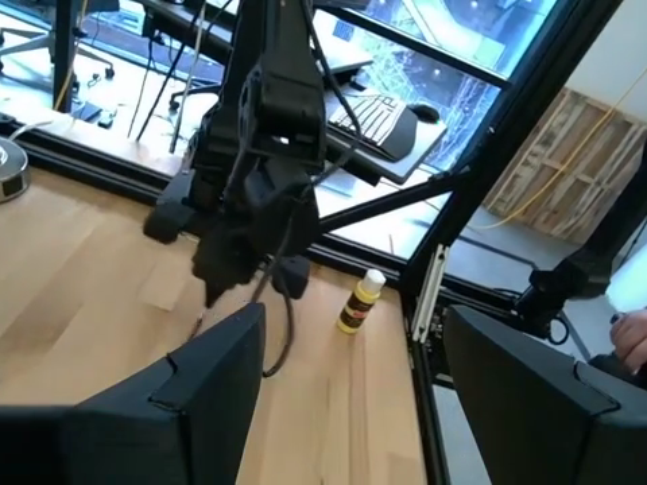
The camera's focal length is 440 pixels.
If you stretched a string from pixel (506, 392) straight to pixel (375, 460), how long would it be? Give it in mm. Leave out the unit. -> 453
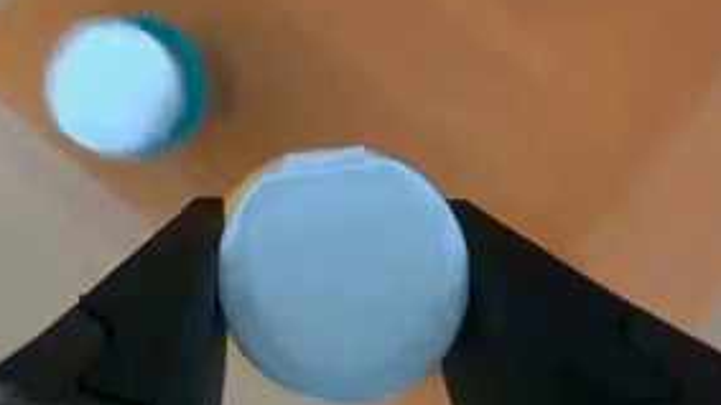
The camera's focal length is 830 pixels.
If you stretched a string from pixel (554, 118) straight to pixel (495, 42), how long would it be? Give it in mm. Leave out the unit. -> 31
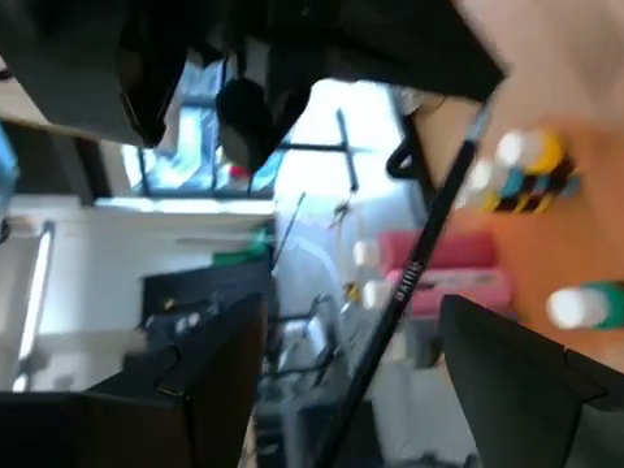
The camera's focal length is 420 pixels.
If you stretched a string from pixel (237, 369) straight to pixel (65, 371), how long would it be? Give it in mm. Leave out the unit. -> 4640
